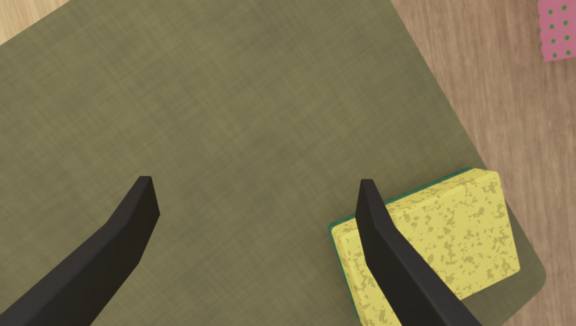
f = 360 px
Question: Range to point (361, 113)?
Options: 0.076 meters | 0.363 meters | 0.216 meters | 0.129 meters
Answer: 0.216 meters

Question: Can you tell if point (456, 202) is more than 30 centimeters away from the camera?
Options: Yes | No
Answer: No

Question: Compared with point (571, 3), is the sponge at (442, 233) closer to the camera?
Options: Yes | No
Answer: Yes

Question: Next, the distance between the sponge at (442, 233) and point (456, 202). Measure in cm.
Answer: 2.0 centimeters

